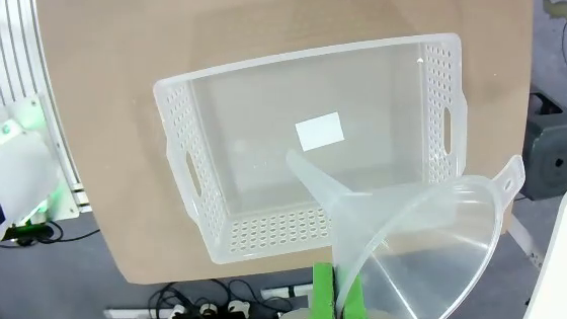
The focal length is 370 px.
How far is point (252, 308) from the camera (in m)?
1.708
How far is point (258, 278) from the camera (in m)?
1.617
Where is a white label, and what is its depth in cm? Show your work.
Location: (319, 132)
Opposite edges: (299, 137), (340, 125)
Span in pixels = sqrt((340 - 299)^2 + (137 - 125)^2) = 43 px
Physical span: about 4.9 cm
Depth = focal length * physical span / span in pixels = 370 * 4.9 / 43 = 42.2 cm
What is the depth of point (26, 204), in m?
0.454
